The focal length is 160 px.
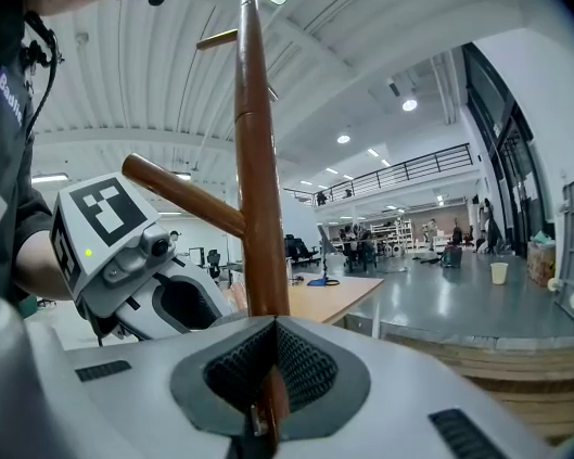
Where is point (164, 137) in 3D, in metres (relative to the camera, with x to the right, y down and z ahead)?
(-1.744, -1.360, 1.863)

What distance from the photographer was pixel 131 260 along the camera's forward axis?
101 millimetres

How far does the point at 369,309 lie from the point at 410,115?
633.7 cm

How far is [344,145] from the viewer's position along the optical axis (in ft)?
19.049

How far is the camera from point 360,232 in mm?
3638

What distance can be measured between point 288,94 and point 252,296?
232.1 centimetres

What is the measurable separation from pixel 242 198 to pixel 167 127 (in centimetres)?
275.4

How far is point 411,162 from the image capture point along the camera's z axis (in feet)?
17.114

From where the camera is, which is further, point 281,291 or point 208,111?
point 208,111

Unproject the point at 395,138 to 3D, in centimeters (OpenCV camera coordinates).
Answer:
(434.3, -369.2, 551.1)

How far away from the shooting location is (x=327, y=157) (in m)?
5.937

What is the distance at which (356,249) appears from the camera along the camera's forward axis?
13.260ft

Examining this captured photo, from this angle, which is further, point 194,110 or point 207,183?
point 207,183

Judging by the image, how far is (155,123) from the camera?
5.400 feet

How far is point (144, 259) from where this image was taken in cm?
11.2

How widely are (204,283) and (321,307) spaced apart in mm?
847

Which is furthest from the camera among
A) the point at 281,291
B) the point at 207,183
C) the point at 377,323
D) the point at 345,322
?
the point at 207,183

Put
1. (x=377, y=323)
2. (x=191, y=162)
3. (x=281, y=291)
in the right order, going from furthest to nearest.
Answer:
(x=191, y=162) > (x=377, y=323) > (x=281, y=291)

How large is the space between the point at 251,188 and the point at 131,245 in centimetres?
11.2

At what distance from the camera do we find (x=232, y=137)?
240.0 centimetres

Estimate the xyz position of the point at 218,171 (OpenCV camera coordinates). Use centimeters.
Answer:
(-156.1, -134.1, 351.9)

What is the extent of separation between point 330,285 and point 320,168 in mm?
5586

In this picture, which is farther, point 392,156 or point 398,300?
point 392,156
